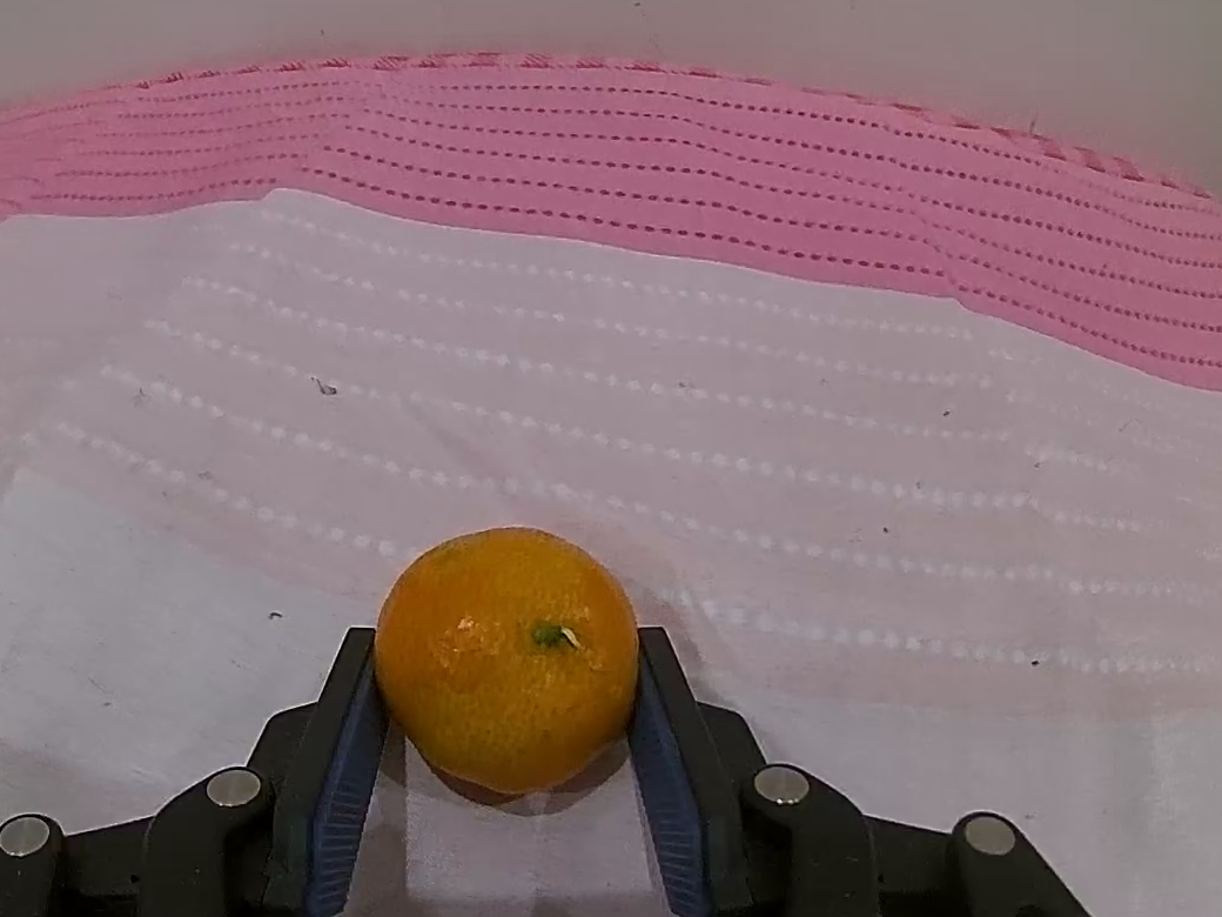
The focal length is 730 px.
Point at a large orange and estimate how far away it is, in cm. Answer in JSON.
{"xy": [507, 650], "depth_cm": 9.7}
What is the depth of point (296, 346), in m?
0.178
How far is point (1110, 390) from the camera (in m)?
0.170
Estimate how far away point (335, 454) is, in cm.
15.8
